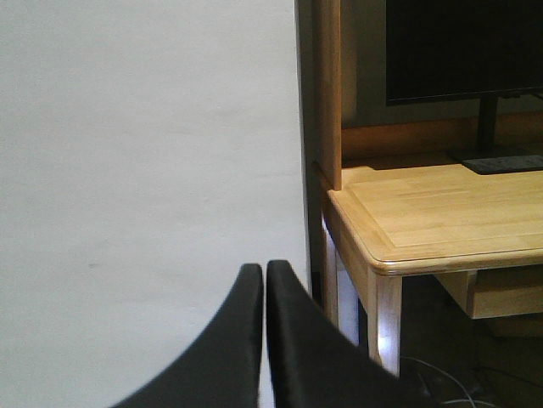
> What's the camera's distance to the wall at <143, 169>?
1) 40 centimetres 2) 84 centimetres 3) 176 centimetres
2
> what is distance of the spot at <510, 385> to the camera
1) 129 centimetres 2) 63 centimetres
1
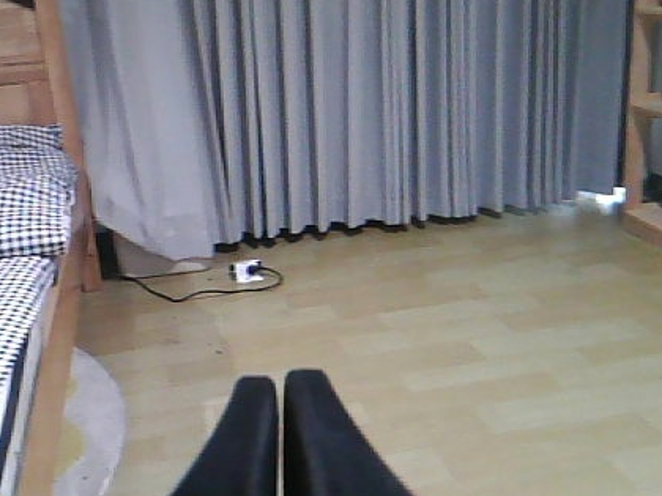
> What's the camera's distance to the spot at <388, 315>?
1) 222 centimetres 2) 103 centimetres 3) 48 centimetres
1
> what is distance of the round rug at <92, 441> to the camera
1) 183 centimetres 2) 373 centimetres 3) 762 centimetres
1
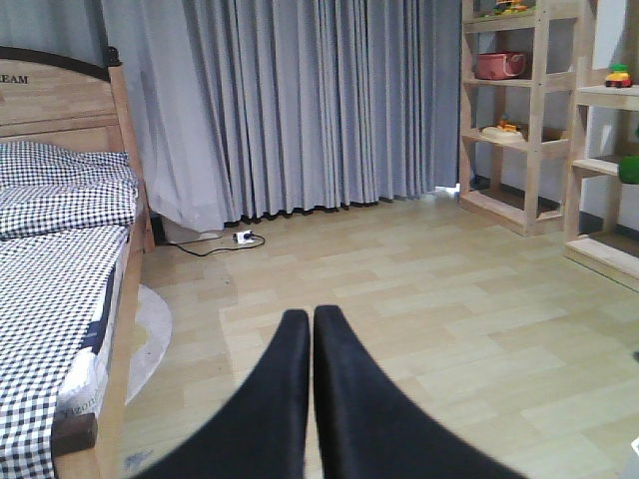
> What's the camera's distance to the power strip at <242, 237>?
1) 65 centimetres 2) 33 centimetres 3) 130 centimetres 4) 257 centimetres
4
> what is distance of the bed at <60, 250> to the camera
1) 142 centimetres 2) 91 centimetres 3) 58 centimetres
1
